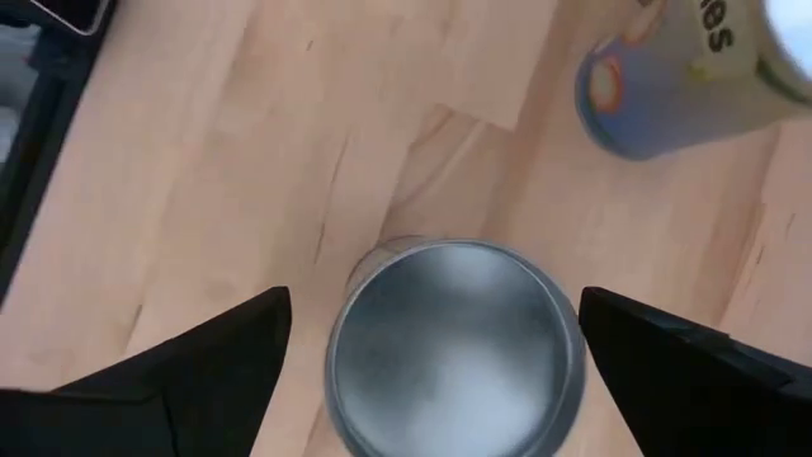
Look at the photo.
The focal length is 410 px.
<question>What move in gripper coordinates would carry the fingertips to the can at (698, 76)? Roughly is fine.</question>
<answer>Right 9 cm; up 6 cm; forward 5 cm</answer>
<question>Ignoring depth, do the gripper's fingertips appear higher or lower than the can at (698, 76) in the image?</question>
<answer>Lower</answer>
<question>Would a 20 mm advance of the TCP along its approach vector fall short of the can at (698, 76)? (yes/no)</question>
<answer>Yes</answer>
